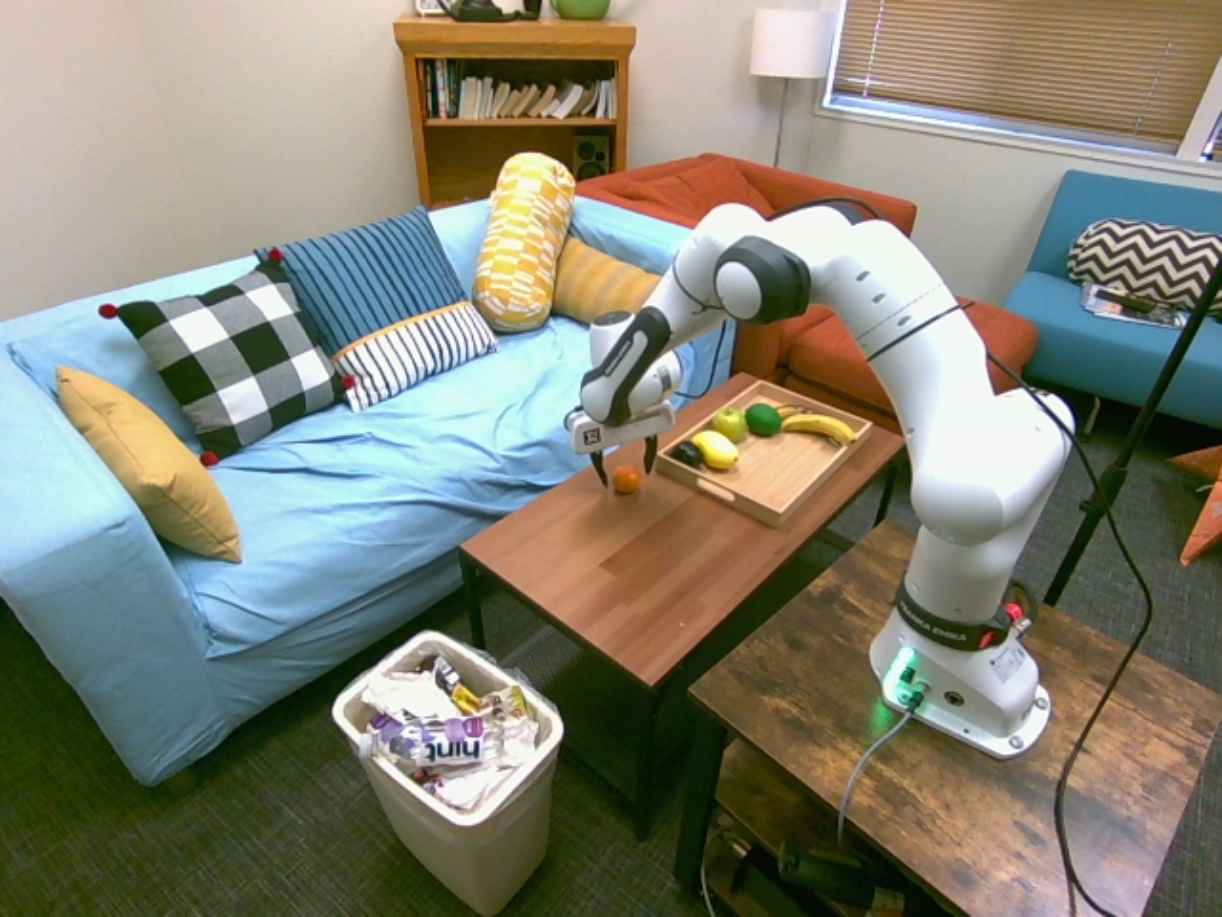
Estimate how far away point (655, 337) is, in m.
1.058
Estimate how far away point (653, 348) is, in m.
1.070
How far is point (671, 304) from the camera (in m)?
1.041
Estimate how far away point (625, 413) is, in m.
1.180
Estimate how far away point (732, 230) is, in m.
0.942
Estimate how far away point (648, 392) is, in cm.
120.2
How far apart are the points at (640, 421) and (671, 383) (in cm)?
17.1
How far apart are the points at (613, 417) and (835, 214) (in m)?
0.450
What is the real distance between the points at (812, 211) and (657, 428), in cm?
58.8
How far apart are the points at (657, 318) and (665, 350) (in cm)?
5.4
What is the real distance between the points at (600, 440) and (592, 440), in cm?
1.5
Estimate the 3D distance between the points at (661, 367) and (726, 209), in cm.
31.6
